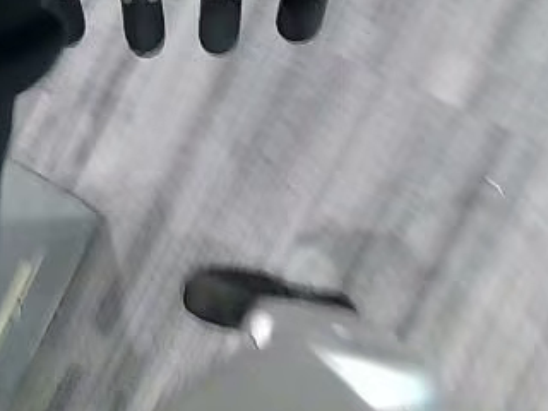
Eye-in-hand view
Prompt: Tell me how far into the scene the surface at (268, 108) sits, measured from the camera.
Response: roughly 57.9 cm

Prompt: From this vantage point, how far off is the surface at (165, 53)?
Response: roughly 58.1 cm

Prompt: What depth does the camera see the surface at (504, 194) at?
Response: roughly 59.1 cm

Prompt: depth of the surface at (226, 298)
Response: roughly 56.7 cm

